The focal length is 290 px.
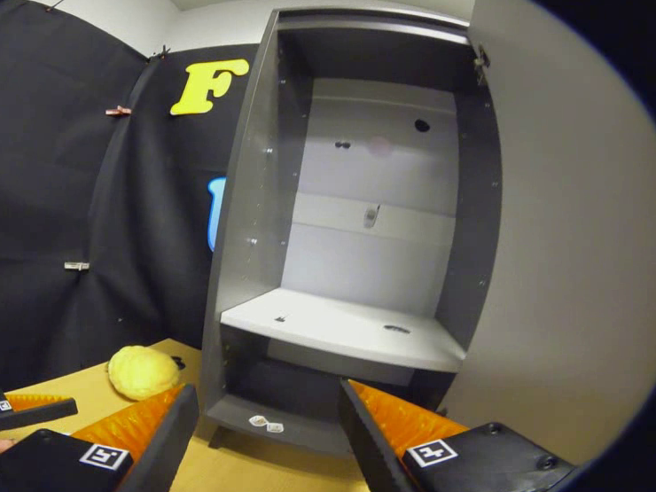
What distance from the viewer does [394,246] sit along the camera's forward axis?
53.3 centimetres

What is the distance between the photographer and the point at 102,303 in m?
0.771

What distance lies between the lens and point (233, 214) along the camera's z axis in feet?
1.133

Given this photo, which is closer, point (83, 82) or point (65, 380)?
point (65, 380)

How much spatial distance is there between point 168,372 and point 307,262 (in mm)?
380

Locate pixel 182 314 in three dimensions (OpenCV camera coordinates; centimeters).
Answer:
(-44.1, 23.9, 76.4)

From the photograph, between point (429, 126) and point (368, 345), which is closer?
point (368, 345)

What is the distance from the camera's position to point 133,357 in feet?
1.371

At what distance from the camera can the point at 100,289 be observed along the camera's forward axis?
0.770 m

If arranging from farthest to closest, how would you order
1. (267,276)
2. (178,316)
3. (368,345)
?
1. (178,316)
2. (267,276)
3. (368,345)

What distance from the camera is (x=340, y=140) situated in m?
0.571

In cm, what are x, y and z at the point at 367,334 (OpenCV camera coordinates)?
(5.5, 12.8, 35.1)

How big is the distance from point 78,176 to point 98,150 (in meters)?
0.155

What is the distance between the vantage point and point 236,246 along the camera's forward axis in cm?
36.5

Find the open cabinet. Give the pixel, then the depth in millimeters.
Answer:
(353, 324), 389 millimeters

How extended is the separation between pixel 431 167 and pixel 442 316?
0.323 metres

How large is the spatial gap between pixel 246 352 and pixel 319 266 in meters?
0.231

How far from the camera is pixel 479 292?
1.134 ft
